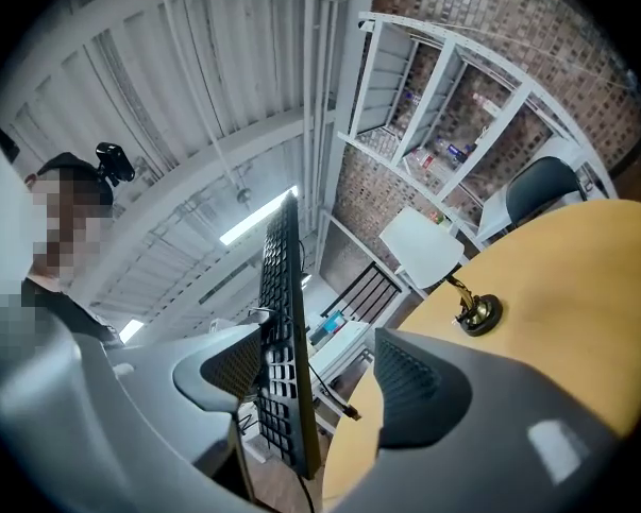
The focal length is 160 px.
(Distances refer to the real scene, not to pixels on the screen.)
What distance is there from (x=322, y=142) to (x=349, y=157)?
1.432 ft

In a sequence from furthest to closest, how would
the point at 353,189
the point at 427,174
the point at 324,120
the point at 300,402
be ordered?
1. the point at 353,189
2. the point at 324,120
3. the point at 427,174
4. the point at 300,402

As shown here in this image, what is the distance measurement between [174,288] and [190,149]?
95.73 inches

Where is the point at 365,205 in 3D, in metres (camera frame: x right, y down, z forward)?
(0.733, -0.834, 2.525)

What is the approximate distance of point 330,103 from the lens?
5.292 feet

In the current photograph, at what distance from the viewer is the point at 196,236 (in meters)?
2.02

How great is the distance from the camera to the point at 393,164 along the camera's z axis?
1056 mm

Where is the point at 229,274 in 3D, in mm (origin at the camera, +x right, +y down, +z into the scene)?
(-1843, 373, 2998)

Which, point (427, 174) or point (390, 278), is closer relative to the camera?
point (427, 174)

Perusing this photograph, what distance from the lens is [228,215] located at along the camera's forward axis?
7.288 feet

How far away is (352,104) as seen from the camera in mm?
1440

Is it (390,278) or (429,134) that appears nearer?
(429,134)

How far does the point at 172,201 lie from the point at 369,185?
2.39m

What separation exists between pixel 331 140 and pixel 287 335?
2699 millimetres

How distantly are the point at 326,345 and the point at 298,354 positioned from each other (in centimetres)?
153.6

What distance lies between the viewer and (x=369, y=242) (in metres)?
3.10

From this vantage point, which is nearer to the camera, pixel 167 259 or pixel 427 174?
pixel 427 174

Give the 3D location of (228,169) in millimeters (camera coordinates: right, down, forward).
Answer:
(-900, -847, 1325)

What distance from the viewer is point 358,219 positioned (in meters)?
2.88

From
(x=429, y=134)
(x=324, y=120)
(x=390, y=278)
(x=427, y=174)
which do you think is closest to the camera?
(x=429, y=134)

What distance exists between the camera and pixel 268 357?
0.18m

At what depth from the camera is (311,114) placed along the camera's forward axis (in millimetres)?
1536

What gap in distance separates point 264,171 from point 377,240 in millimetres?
2234
